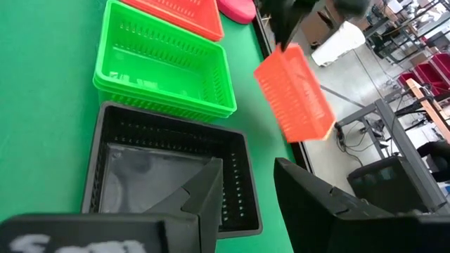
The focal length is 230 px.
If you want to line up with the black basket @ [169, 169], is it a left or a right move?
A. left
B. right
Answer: A.
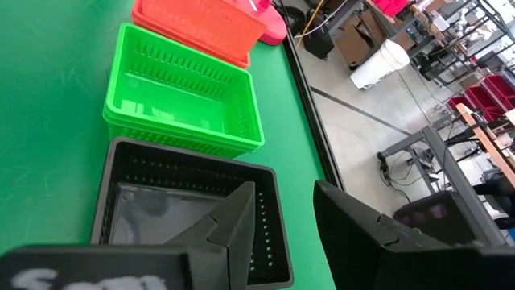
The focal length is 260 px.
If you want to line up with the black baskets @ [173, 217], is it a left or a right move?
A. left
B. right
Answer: A.
